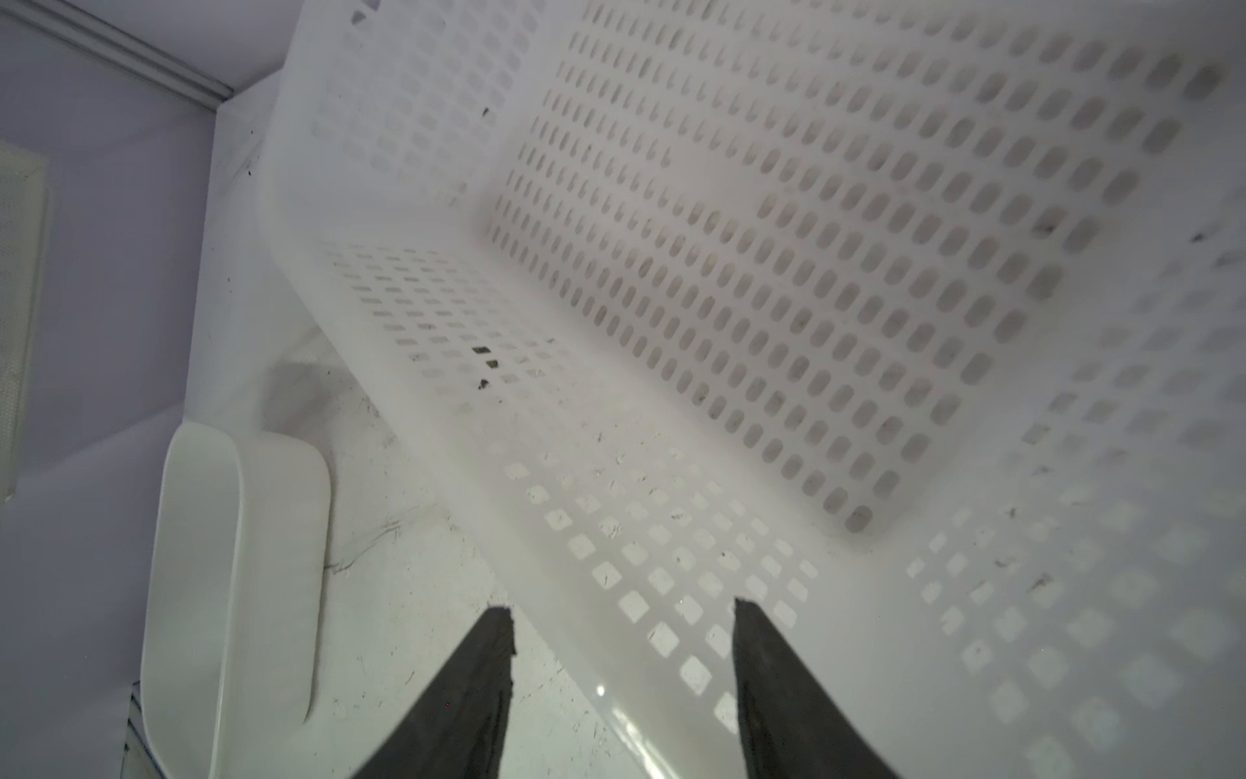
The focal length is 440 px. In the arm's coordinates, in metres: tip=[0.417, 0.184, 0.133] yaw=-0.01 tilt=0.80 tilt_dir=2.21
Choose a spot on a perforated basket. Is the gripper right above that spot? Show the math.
Perforated basket: at (781, 293)
Spot straight below the gripper: (671, 585)
Error right in the image ≈ 0.020 m
Error up in the image ≈ 0.096 m
Image right, in the arm's axes = (cos(yaw), sin(yaw)) = (cos(-0.01), sin(-0.01)) = (1.000, -0.010)
Image up, in the arm's axes = (-sin(yaw), cos(yaw)) = (0.010, 1.000)
Move = error right × image right + error up × image up = 0.020 × (1.000, -0.010) + 0.096 × (0.010, 1.000) = (0.021, 0.096) m
Goal = tip + move = (0.417, 0.184) + (0.021, 0.096) = (0.438, 0.280) m
Length of the move = √(0.021² + 0.096²) = 0.098 m
Lined up (within 0.02 m)? 0.098 ≥ 0.02, so no
